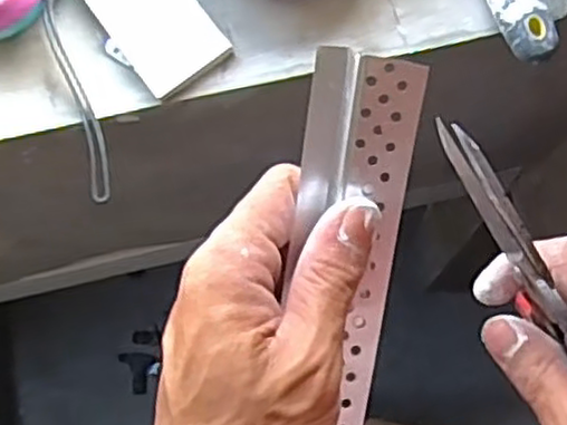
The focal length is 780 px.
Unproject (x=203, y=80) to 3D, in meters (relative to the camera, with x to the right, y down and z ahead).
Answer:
(-0.049, -0.083, 0.500)

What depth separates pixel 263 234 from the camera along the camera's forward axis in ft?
0.861

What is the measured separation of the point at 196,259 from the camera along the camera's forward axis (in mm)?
262

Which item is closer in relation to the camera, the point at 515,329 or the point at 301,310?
the point at 301,310

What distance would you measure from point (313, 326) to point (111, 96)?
29.9 centimetres

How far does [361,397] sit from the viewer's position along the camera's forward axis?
294 mm

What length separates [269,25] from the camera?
0.503 meters

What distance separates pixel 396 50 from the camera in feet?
1.610

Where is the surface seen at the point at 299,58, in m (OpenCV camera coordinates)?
(0.011, -0.098, 0.497)

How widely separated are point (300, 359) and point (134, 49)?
0.316m

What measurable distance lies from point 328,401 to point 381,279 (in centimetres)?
5.1

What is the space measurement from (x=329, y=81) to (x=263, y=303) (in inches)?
3.03

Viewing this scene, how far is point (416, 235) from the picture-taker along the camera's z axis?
50.68 inches

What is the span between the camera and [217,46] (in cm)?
50.1

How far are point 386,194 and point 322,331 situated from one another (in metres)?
0.053

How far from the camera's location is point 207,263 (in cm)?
25.8

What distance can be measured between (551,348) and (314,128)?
117 mm

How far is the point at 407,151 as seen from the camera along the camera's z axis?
26.6 cm

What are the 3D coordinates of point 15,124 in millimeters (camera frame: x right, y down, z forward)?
(-164, -55, 509)
